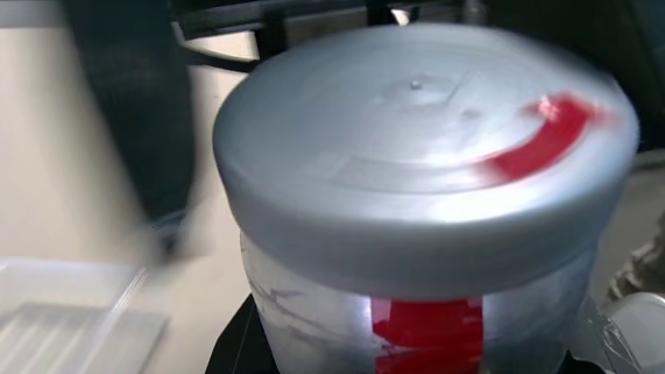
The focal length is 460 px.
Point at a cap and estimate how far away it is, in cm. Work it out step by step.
Position in the image: (419, 161)
Edge pixels: (217, 161), (630, 161)
Apparent span = 630 - 217 = 413 px
Actual span ≈ 5.2 cm
Distance = focal length * actual span / apparent span = 460 * 5.2 / 413 = 5.8 cm
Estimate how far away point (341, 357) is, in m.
0.066
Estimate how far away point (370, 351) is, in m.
0.063
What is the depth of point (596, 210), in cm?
5.4
